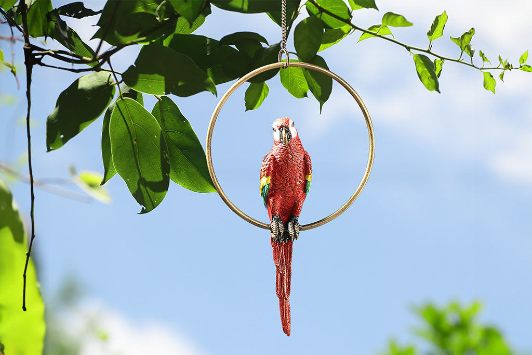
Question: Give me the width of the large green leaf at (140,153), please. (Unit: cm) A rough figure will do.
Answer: ~7 centimetres

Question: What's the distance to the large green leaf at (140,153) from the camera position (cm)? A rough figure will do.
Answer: ~98 centimetres

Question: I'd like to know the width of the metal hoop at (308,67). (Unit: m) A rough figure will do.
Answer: ~0.23 metres

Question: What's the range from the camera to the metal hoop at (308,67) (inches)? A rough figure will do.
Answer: ~39 inches

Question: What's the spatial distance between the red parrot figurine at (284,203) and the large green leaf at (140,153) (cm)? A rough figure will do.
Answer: ~22 centimetres

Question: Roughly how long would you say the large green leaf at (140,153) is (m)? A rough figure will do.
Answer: ~0.15 metres

